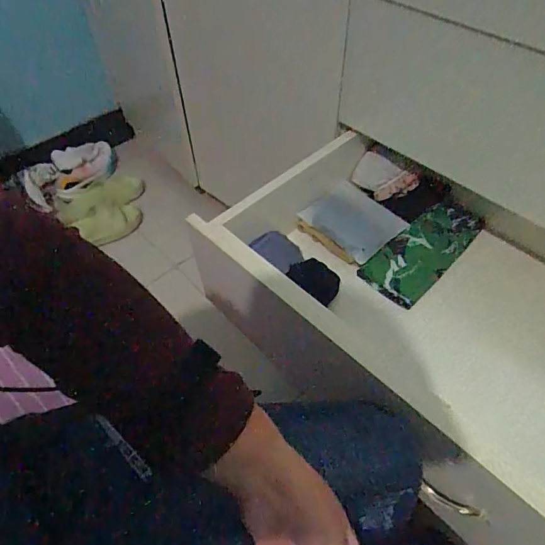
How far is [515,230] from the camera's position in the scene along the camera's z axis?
0.735m

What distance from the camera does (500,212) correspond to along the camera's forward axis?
0.734 m

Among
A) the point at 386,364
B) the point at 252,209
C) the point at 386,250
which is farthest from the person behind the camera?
the point at 386,250

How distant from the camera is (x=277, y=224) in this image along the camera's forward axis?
0.775 metres

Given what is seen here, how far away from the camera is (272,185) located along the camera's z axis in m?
0.689

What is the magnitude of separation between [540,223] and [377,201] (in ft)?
0.883

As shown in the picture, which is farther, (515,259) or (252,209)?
(515,259)

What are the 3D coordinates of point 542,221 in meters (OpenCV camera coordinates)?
(0.449, -0.085, 0.711)

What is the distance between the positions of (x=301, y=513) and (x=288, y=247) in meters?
0.489

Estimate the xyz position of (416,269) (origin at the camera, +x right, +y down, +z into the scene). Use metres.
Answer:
(0.246, -0.005, 0.728)

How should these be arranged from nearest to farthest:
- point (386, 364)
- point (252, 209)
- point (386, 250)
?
1. point (386, 364)
2. point (252, 209)
3. point (386, 250)

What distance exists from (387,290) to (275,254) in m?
0.200

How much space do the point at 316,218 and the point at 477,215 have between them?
0.283 metres

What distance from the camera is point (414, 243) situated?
75.4cm

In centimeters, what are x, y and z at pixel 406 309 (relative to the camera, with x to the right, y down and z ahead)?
(21.5, 6.0, 68.8)

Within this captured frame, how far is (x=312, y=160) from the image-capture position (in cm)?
72.5

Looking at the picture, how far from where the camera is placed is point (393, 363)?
1.993ft

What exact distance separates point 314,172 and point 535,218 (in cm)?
37.5

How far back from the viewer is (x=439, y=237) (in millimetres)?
755

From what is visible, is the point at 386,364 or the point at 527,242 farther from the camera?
the point at 527,242

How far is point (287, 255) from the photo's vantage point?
2.506 feet

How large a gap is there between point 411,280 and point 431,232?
105 millimetres

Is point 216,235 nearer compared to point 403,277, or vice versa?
point 216,235
